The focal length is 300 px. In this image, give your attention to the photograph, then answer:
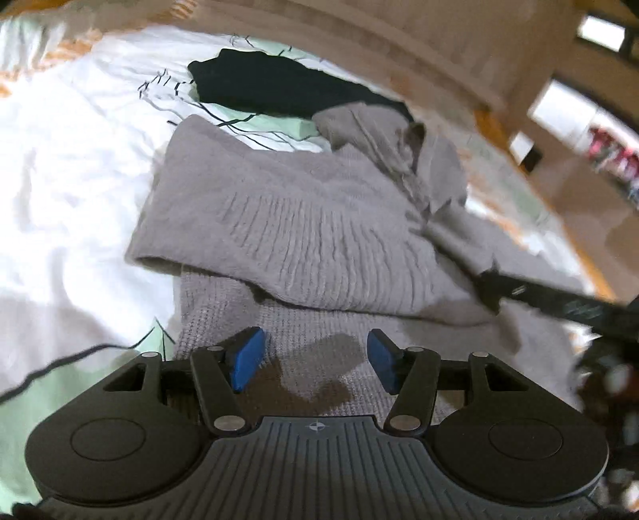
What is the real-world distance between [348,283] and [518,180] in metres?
0.820

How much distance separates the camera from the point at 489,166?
65.3 centimetres

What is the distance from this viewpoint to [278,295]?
15.0 centimetres

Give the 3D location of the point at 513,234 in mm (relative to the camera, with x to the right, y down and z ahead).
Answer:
(325, -55, 410)

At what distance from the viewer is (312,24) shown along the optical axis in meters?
0.837

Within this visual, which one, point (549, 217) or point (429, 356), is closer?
point (429, 356)

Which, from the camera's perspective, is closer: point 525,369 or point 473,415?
point 473,415

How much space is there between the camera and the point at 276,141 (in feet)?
0.969

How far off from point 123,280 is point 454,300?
21.8 centimetres

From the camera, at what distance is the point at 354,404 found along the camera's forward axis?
0.129 m

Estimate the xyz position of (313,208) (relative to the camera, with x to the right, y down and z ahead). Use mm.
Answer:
(-2, -42, 208)

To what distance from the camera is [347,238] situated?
203mm

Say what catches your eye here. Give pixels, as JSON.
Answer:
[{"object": "bed", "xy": [60, 168]}]

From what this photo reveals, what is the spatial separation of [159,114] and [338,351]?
26.9cm

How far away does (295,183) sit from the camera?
8.60 inches

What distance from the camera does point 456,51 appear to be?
0.888 m

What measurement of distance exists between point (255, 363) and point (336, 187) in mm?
174
